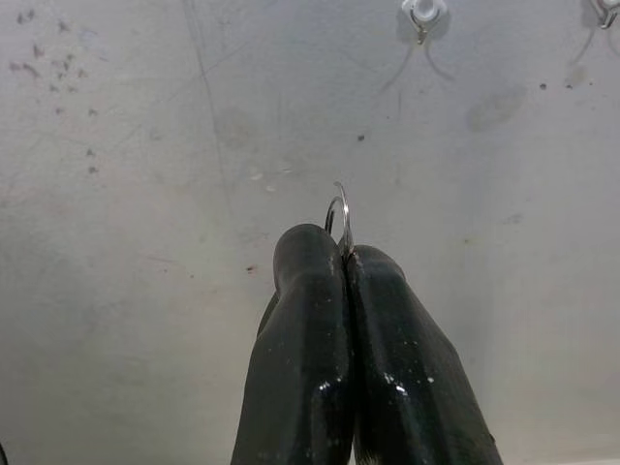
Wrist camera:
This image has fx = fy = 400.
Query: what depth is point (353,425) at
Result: It's about 6.1 centimeters away.
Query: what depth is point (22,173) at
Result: It's about 52.3 centimeters away.
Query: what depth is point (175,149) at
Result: It's about 51.5 centimeters away.
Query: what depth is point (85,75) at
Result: It's about 47.5 centimeters away.
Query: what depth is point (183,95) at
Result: It's about 48.8 centimeters away.
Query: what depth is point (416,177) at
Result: It's about 54.0 centimeters away.
